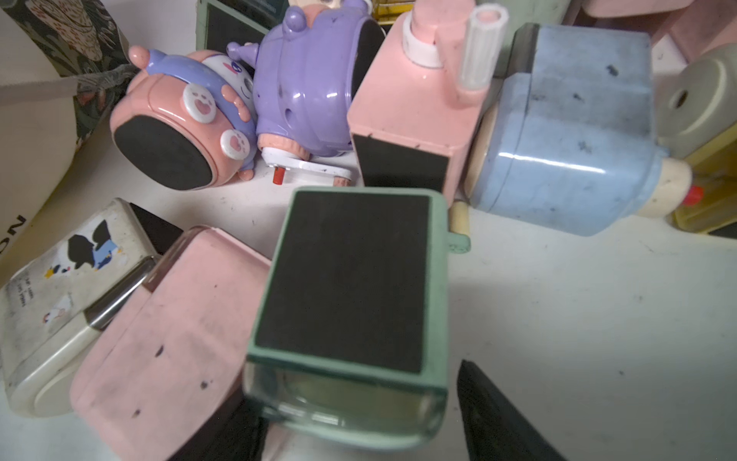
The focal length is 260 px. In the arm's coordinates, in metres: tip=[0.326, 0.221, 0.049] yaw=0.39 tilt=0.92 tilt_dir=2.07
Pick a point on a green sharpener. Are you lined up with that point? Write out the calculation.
Green sharpener: at (350, 287)
Going straight down, the gripper lands at: (367, 375)
Gap right in the image ≈ 0.001 m
Gap up in the image ≈ 0.020 m
Image right, in the arm's axes = (cos(yaw), sin(yaw)) = (cos(0.39), sin(0.39)) = (0.925, 0.380)
Image up, in the arm's axes = (-sin(yaw), cos(yaw)) = (-0.380, 0.925)
Move = gap right * image right + gap up * image up = 0.001 * (0.925, 0.380) + 0.020 * (-0.380, 0.925) = (-0.007, 0.019) m
Goal = tip + move = (0.326, 0.221) + (-0.007, 0.019) = (0.319, 0.240) m
Distance to move = sqrt((-0.007)^2 + 0.019^2) = 0.02025 m
Lined up (within 0.02 m)? 0.02025 >= 0.02, so no
